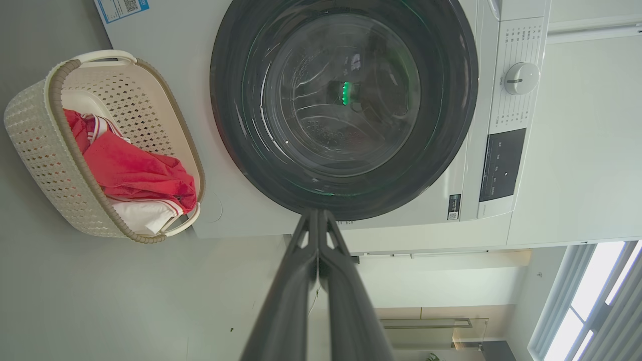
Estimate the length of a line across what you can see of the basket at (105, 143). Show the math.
True size ≈ 26.1 cm
Endpoints: (62, 63), (158, 241)
Size in the image = √((158 - 62)² + (241 - 63)²) = 202 px
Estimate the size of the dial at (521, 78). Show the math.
True size ≈ 5.2 cm
Endpoints: (505, 78), (539, 78)
Size in the image = 539 - 505 = 34 px
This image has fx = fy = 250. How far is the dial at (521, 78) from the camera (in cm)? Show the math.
Distance from the camera = focal length × true size / size in the image = 250 × 5.2 / 34 = 38.2 cm
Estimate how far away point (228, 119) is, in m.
0.446
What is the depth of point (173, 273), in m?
0.575
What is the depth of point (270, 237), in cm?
121.2
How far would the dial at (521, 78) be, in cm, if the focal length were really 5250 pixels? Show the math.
Distance from the camera = focal length × true size / size in the image = 5250 × 5.2 / 34 = 802.9 cm
